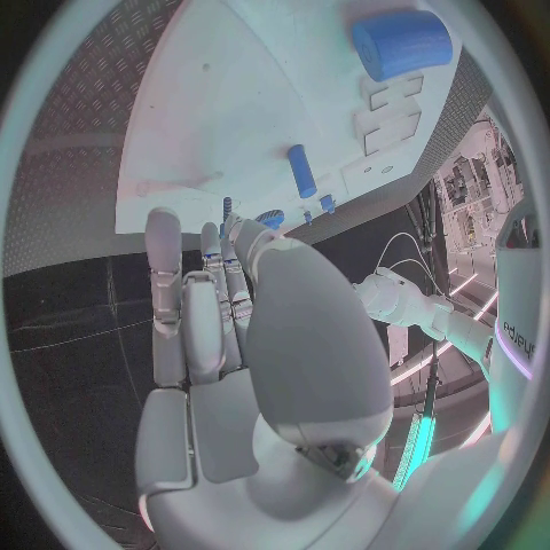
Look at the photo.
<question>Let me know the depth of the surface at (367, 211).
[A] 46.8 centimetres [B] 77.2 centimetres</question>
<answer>A</answer>
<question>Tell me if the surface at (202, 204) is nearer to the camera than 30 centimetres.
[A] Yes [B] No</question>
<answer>A</answer>
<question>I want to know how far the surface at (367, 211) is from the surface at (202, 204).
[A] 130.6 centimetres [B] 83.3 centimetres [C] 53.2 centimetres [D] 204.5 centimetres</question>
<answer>C</answer>
